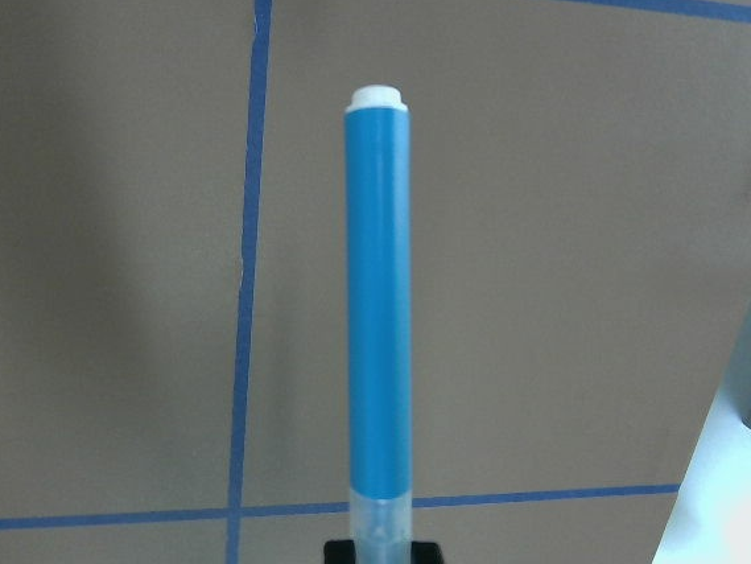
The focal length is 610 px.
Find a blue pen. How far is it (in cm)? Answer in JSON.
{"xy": [376, 114], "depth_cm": 13.4}
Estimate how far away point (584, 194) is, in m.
0.430
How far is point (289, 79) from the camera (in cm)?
36.8
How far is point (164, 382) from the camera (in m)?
0.427
